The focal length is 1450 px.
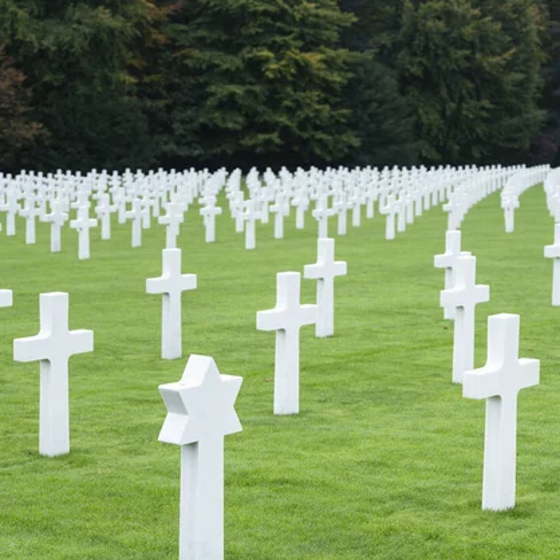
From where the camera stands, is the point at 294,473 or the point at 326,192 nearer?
the point at 294,473

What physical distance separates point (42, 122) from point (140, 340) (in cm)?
4227

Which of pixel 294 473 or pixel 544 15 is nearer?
pixel 294 473

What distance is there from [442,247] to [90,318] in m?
10.3

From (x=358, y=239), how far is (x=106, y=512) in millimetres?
18811

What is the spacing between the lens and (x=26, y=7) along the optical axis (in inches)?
2030

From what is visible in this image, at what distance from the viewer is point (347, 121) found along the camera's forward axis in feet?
203

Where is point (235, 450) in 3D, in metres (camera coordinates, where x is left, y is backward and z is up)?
(0.26, -8.50, -1.00)

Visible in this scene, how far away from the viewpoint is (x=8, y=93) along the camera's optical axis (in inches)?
1936

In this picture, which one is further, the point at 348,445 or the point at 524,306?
the point at 524,306

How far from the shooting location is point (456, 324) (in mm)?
10685

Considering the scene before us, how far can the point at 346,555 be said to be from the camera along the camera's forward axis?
641 cm

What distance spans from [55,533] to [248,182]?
1179 inches

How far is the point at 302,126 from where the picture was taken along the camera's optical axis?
197 feet

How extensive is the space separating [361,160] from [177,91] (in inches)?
323

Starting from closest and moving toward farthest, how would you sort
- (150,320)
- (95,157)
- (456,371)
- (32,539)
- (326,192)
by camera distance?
(32,539), (456,371), (150,320), (326,192), (95,157)

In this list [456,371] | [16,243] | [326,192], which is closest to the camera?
[456,371]

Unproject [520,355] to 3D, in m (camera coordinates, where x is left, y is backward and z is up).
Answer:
(-2.03, -12.19, -0.64)

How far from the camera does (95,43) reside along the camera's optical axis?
174 feet

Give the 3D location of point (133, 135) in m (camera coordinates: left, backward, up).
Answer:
(5.46, -54.10, 5.37)

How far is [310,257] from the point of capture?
21.5m

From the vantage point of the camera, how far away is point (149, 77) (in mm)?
58978

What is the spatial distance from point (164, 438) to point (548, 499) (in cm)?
265
